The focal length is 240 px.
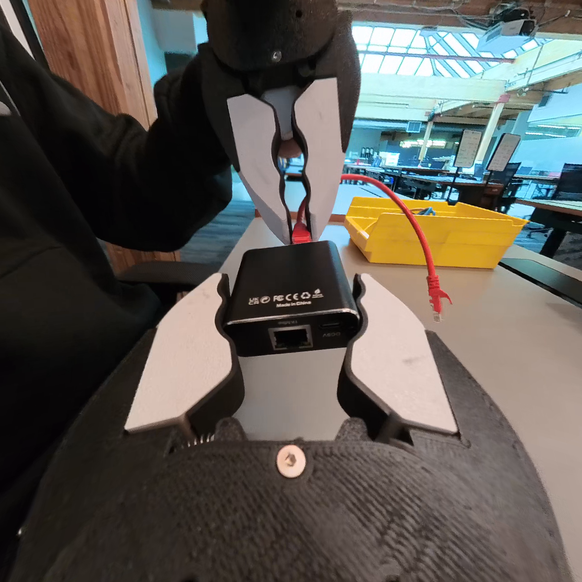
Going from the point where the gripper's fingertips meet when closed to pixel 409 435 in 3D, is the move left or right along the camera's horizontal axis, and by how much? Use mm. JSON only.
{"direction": "right", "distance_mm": 28}

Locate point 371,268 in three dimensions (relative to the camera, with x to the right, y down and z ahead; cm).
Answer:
(15.8, -4.5, 48.1)

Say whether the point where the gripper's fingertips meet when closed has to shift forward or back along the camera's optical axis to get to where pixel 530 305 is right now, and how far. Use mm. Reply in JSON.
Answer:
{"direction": "forward", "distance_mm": 237}

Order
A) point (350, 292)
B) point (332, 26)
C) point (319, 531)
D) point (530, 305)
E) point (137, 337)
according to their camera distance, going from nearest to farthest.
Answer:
point (319, 531), point (350, 292), point (332, 26), point (137, 337), point (530, 305)

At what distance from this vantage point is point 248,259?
0.411ft

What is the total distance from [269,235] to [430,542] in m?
0.626

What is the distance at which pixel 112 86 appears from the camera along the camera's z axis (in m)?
0.617

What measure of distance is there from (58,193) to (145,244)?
0.109 m

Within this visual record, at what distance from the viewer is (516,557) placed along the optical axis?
41 millimetres

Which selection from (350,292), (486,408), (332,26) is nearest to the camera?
(486,408)

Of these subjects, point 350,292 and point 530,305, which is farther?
point 530,305

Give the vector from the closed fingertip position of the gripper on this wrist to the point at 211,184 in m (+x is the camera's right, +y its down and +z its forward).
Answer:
(-0.093, -0.116, 0.141)

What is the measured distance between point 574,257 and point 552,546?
308.2cm

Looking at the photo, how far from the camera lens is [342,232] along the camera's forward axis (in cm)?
70.6

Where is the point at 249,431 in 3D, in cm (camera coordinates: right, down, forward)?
(-3.1, 10.5, 18.2)

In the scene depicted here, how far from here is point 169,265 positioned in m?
0.501

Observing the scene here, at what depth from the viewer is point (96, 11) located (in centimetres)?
55.1

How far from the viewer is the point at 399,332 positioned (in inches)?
3.46

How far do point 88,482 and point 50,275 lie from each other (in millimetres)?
239

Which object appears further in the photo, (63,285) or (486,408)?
(63,285)

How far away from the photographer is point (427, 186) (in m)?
3.277

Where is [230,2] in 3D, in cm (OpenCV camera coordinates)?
(-3.3, -15.7, 13.3)

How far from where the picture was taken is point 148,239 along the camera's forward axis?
0.346 meters

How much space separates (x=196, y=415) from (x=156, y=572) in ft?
0.092

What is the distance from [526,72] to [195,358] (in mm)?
8177

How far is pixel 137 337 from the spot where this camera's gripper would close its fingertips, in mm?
226

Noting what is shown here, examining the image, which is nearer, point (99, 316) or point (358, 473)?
point (358, 473)
